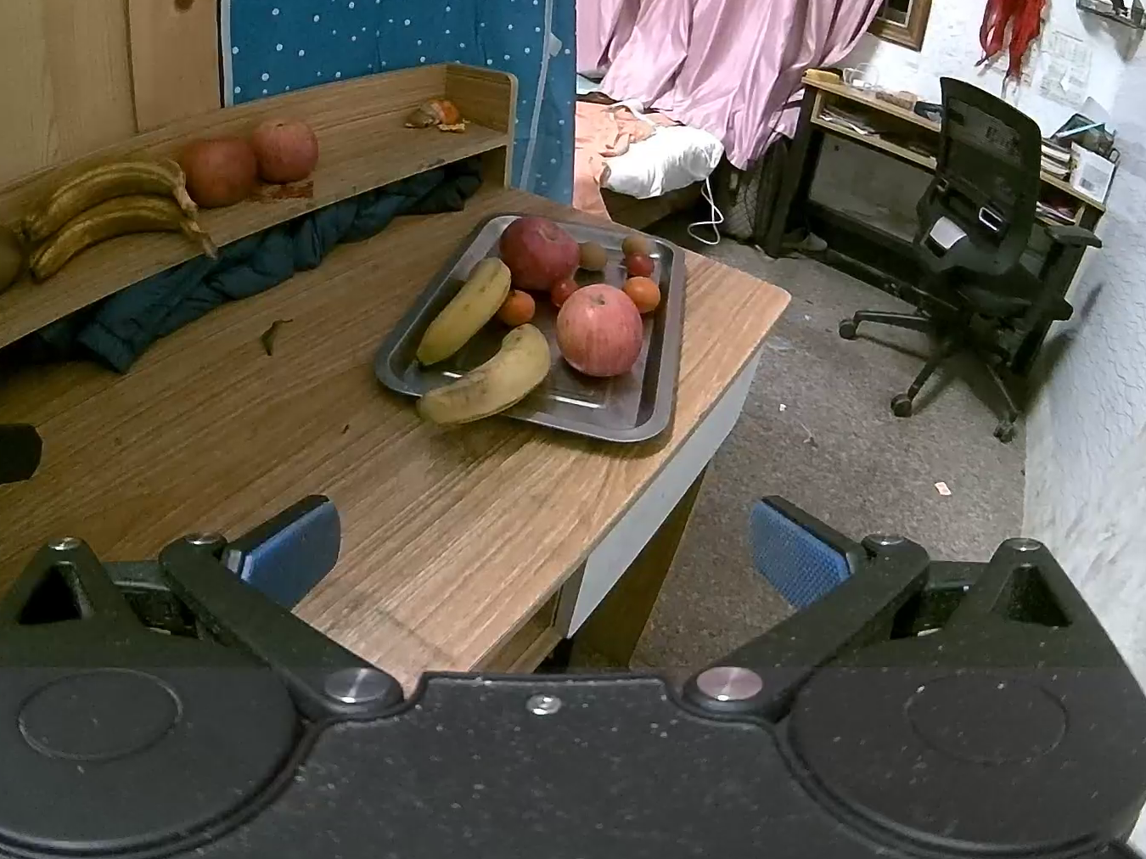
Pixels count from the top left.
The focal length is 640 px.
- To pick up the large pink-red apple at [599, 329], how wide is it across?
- 62 mm
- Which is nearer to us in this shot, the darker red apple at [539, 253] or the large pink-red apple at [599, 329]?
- the large pink-red apple
